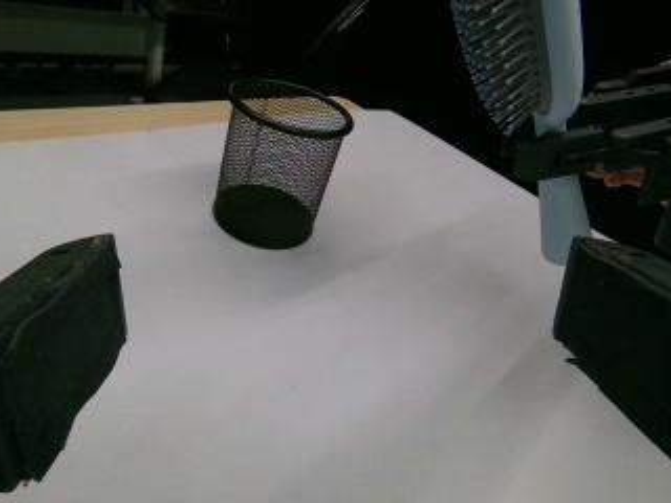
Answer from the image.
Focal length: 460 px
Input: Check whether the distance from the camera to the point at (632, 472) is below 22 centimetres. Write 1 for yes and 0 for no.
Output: 0
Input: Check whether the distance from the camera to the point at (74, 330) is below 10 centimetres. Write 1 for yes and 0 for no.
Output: 1
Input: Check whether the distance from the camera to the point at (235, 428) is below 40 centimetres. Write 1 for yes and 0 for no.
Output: 1
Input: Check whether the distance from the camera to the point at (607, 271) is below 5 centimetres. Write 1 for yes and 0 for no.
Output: 0
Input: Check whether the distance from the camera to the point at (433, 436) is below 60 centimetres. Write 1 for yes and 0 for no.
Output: 1
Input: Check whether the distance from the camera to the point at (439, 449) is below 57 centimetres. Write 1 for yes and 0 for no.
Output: 1
